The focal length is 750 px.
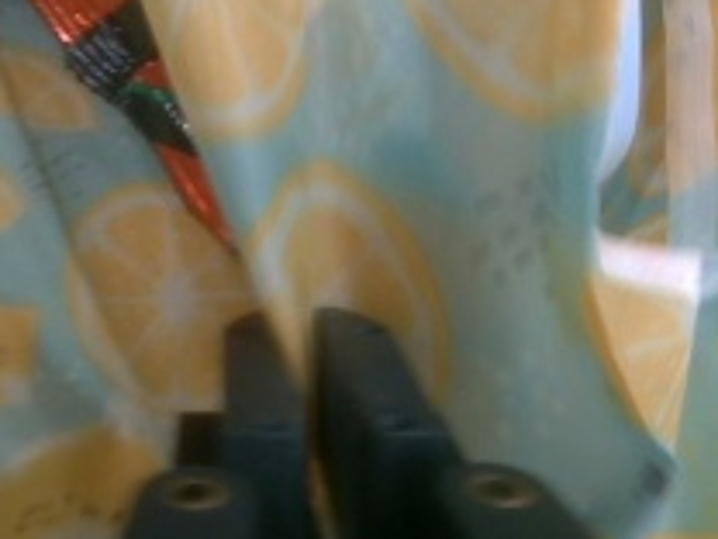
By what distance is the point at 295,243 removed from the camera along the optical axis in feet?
0.378

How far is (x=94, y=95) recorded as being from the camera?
131mm

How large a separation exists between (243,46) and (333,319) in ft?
0.133

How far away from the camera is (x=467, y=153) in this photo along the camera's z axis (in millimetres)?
123

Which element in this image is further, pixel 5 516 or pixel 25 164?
pixel 25 164

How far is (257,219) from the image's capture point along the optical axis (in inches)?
4.30

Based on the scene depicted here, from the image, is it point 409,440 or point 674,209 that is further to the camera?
point 674,209

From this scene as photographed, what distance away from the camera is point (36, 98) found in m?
0.132

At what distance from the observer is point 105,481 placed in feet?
0.384

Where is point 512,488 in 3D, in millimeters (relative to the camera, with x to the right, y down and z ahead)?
(14, 21, 73)

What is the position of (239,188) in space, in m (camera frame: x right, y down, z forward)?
(-0.017, -0.012, 0.107)

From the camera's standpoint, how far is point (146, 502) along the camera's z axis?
2.51 inches

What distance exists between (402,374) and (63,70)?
0.282 feet

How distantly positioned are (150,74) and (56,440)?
0.064m

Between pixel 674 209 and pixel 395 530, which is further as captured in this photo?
pixel 674 209

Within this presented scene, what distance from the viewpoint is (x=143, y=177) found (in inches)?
5.20

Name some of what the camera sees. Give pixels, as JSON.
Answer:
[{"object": "packet", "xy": [94, 12]}]

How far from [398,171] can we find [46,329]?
66mm
